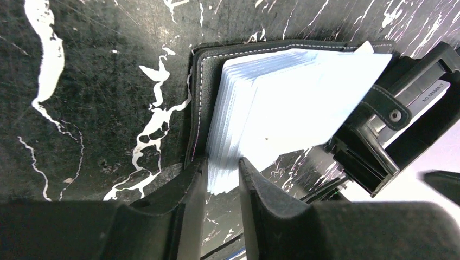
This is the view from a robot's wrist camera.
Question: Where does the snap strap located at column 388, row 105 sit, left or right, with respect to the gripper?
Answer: right

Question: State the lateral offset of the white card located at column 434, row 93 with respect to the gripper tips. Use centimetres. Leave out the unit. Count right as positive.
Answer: 20.4

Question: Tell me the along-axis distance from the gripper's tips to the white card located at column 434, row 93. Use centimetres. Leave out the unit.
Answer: 9.0

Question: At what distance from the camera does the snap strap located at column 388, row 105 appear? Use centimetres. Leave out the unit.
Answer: 19.8

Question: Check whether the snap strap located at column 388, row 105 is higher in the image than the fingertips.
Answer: yes

